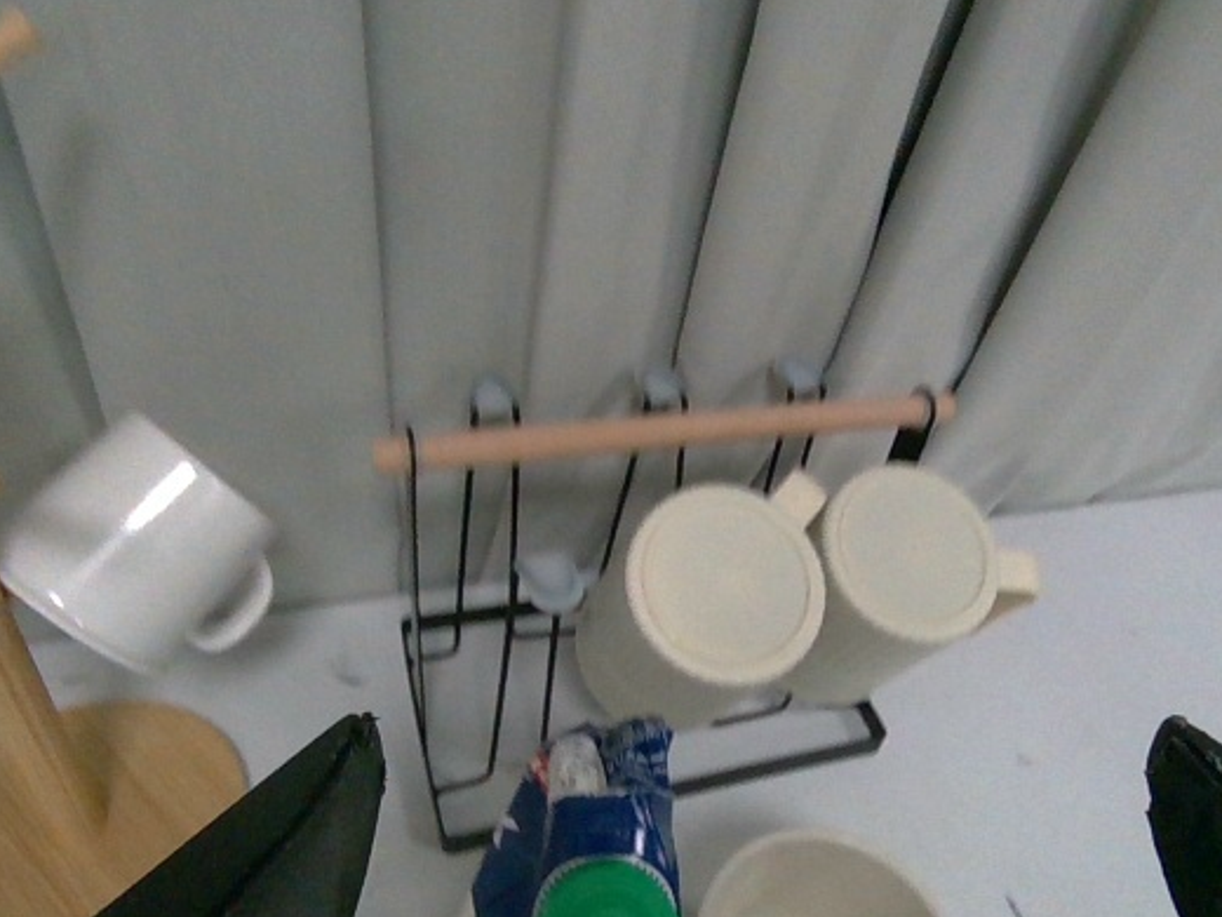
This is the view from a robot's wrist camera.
the cup at (132, 549), width
(A) 46 mm
(B) 12 mm
(C) 91 mm
(D) 24 mm
(C) 91 mm

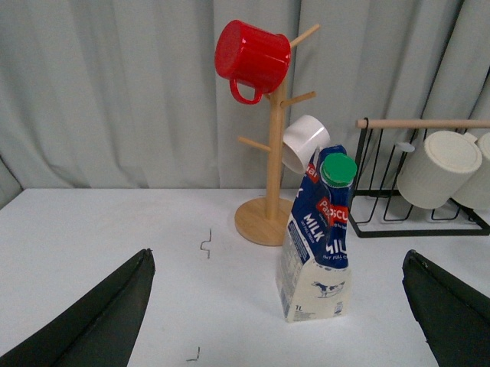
the cap at (339, 167), width
(A) 30 mm
(B) 14 mm
(C) 7 mm
(D) 62 mm
(A) 30 mm

